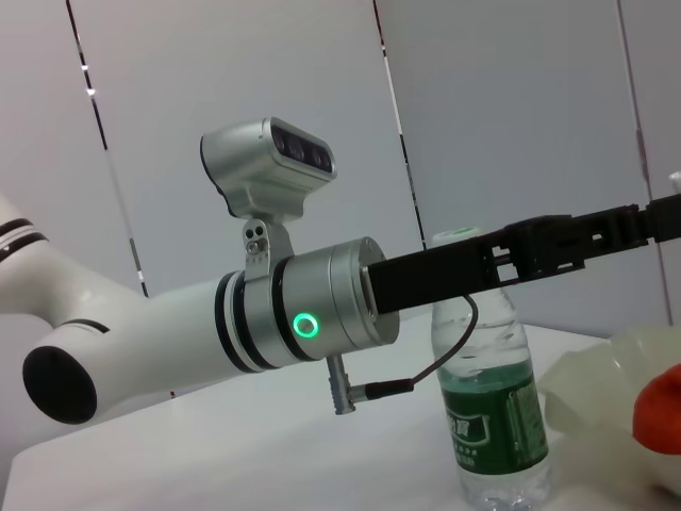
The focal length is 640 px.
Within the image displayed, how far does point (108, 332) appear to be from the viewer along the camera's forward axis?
384 mm

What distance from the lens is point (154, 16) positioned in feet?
2.702

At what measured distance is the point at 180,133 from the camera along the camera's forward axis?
83.9cm

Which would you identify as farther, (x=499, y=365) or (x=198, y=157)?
(x=198, y=157)

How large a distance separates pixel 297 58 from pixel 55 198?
0.364 metres

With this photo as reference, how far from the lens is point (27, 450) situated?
0.743 meters

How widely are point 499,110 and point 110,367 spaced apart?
541mm

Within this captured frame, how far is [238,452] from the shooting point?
0.600 m

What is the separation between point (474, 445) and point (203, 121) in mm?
600

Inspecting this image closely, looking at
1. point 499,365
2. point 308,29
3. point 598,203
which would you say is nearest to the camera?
point 499,365

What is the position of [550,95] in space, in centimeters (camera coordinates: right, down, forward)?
(21.1, -16.8, 67.5)

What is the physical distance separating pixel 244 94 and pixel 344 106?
143mm

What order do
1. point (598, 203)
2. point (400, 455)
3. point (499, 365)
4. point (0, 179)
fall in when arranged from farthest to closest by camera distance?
point (0, 179)
point (598, 203)
point (400, 455)
point (499, 365)

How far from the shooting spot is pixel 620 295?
2.169ft

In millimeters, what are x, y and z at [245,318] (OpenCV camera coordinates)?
(-57, 34, 357)

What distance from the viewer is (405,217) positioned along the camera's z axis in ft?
3.145

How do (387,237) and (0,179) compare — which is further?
(387,237)

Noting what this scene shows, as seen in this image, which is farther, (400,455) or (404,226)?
(404,226)

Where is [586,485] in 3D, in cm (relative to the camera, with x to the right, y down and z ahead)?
(15.3, 14.7, 41.8)

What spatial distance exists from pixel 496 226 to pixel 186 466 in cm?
46.1

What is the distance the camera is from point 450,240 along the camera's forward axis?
0.391 meters

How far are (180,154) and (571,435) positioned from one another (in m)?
0.615

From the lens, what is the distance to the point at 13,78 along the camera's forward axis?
30.32 inches
